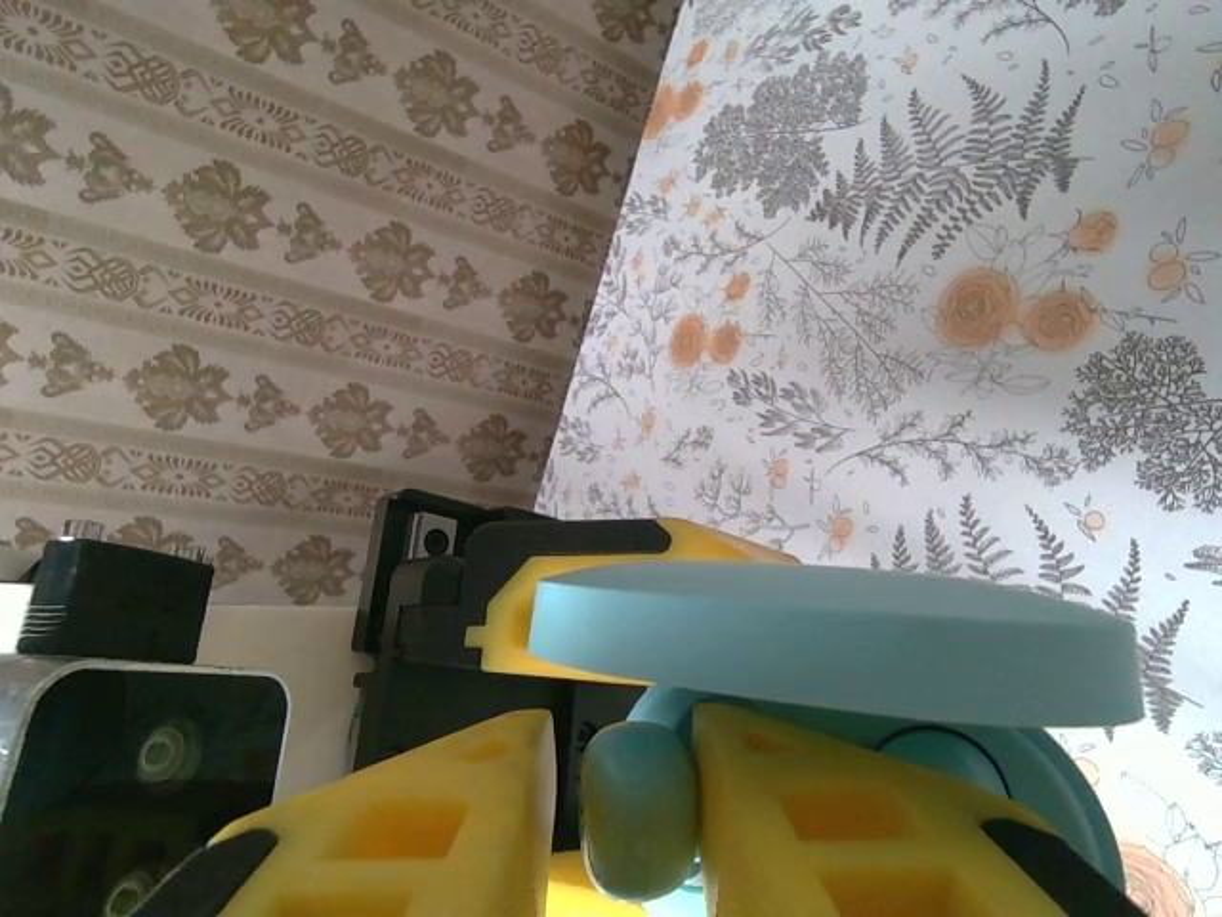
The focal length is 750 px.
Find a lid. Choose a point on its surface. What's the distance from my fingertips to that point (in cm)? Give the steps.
Where the fingertips would meet: at (626, 742), depth ≈ 9.3 cm
Lid: at (821, 640), depth ≈ 5.9 cm
Forward = object depth - fingertip depth = 5.9 - 9.3 = -3.4 cm
Right of the fingertips ≈ 1.5 cm
Down from the fingertips ≈ -2.1 cm
Total distance = sqrt(forward^2 + right^2 + down^2) = sqrt((-3.4)^2 + 1.5^2 + (-2.1)^2) = 4.3 cm
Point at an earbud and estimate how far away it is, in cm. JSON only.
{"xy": [640, 812], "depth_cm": 7.9}
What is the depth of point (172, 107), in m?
0.524
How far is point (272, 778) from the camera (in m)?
0.113
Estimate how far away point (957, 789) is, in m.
0.068
